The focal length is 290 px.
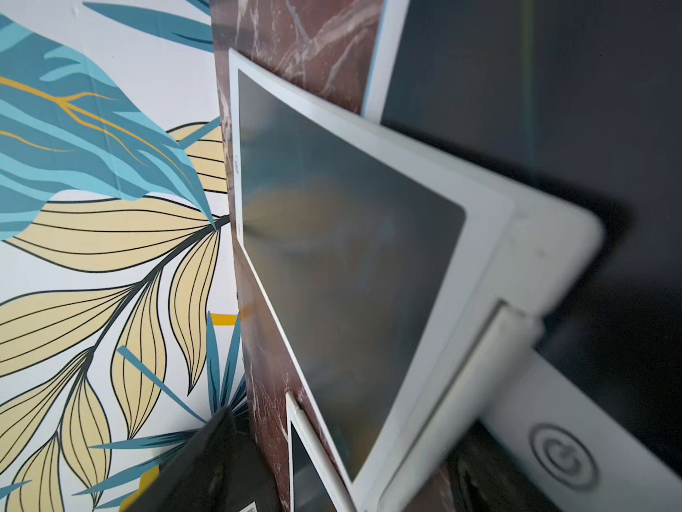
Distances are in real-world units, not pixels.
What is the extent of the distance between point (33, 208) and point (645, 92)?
41.3 centimetres

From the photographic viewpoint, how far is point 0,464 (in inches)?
13.43

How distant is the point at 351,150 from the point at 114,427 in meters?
0.507

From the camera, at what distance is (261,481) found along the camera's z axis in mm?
369

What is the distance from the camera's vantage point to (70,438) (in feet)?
1.224

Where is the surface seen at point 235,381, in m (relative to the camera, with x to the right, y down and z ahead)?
(-0.178, 0.198, 0.482)

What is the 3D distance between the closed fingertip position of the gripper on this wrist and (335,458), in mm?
114

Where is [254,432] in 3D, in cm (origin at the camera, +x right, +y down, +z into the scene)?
(-13.9, 26.4, 45.9)

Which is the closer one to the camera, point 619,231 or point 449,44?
point 619,231

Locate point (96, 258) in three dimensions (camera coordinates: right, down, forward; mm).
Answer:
(-271, 2, 314)

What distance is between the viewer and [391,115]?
0.305 feet

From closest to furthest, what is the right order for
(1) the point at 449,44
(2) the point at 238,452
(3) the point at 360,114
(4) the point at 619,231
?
(4) the point at 619,231, (1) the point at 449,44, (3) the point at 360,114, (2) the point at 238,452

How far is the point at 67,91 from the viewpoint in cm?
25.5

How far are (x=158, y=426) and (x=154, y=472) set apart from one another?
3.67 inches

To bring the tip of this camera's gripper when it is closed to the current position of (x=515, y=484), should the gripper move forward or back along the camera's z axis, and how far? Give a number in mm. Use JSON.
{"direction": "back", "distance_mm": 32}

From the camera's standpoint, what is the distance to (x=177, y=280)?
369 mm

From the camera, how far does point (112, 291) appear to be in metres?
0.335

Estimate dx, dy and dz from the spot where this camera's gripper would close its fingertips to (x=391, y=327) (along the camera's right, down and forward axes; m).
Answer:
(0.020, -0.025, 0.011)

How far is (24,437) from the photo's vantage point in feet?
1.129

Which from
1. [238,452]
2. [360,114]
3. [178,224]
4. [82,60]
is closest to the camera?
[360,114]

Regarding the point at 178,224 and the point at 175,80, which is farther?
the point at 178,224

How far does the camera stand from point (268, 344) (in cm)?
28.6

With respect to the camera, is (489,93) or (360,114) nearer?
(489,93)

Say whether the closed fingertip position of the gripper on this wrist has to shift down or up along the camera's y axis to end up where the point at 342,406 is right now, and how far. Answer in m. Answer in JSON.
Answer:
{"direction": "down", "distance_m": 0.027}

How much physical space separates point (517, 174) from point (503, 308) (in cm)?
2.9

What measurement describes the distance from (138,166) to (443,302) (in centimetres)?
34.5

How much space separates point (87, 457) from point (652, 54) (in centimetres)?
60.7
